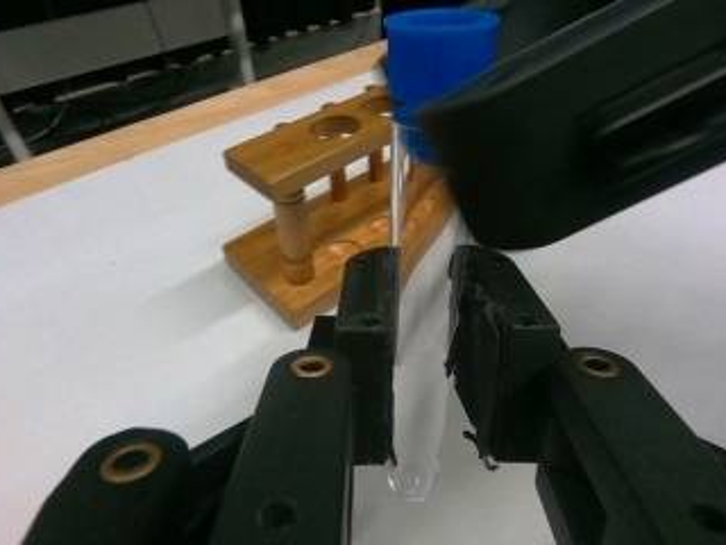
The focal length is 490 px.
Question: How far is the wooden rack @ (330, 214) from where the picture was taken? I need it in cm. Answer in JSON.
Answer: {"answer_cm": 28.7}

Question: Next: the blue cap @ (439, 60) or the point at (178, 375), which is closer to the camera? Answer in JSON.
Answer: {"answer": "blue cap @ (439, 60)"}

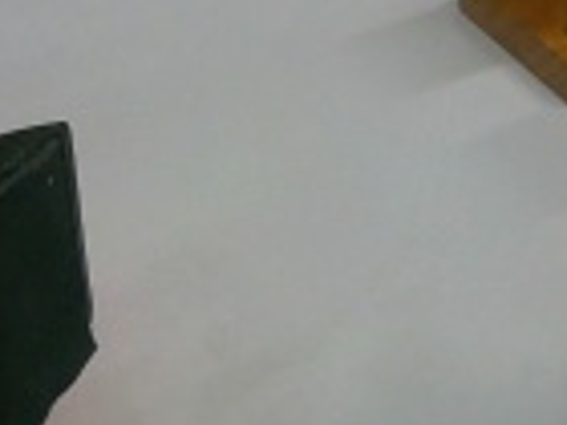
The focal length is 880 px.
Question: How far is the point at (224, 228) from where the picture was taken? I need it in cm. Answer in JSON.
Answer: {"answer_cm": 25.7}

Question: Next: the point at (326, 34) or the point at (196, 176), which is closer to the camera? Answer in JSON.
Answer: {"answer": "point at (196, 176)"}

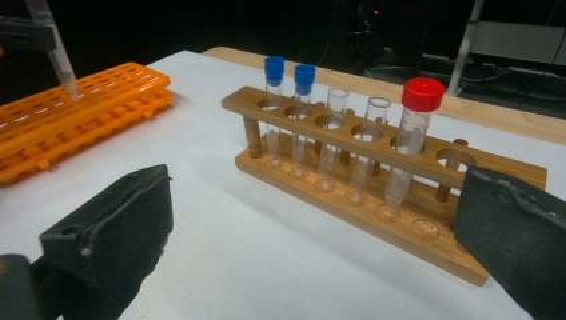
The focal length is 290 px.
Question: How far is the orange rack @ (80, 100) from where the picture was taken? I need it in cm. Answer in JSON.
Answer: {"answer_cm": 38.2}

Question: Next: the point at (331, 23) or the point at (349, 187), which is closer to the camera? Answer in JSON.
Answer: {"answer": "point at (349, 187)"}

